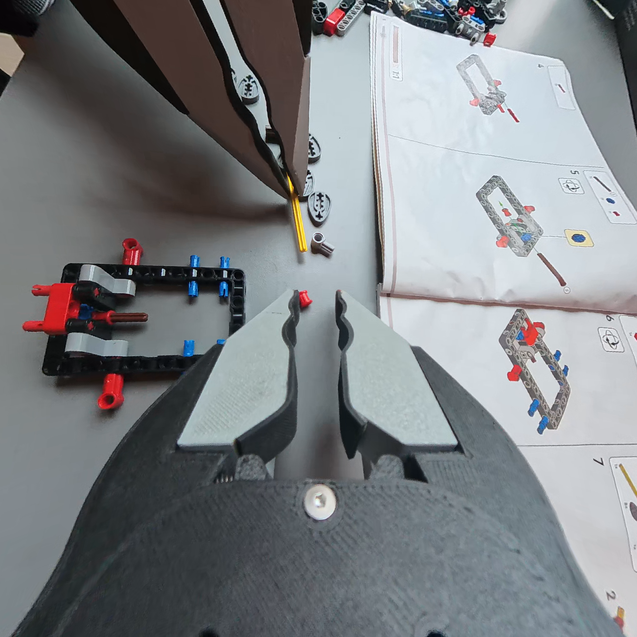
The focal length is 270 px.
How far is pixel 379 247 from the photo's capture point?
0.582ft

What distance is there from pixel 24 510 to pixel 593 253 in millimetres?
346

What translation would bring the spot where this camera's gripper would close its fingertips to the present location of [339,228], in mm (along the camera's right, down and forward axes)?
(15, -46, 24)

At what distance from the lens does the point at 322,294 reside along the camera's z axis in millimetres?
162

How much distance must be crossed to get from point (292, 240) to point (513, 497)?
0.505 feet

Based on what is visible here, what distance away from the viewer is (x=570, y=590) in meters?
0.043

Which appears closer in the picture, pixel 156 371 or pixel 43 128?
pixel 156 371

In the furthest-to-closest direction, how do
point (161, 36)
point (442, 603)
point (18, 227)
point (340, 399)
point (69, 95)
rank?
point (69, 95) → point (18, 227) → point (161, 36) → point (340, 399) → point (442, 603)

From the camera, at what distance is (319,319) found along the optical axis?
158mm

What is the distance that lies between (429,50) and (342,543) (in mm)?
347

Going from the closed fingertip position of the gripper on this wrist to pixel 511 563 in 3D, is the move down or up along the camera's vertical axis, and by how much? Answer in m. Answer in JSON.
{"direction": "down", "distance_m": 0.053}

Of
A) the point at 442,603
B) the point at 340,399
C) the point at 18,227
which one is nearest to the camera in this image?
the point at 442,603

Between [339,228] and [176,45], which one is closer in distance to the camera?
[176,45]

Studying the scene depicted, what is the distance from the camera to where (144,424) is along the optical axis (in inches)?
2.65

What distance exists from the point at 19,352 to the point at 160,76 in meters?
0.144

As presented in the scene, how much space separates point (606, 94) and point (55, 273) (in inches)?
18.76

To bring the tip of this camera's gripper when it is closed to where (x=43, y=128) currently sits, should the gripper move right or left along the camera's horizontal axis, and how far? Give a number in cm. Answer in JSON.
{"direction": "left", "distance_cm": 16.8}

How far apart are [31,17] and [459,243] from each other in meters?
0.334

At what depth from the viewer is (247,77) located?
19.5 cm

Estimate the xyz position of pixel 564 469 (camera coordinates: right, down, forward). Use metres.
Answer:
(0.138, 0.085, 0.150)

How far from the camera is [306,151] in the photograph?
0.147 m

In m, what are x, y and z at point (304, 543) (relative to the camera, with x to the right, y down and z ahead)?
(-0.002, 0.038, 0.045)

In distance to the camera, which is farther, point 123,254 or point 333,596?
point 123,254

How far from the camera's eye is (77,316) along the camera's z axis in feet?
0.396

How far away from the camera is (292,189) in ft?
0.552

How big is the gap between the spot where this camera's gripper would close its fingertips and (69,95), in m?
0.208

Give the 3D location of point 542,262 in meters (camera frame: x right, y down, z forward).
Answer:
(0.150, -0.037, 0.179)
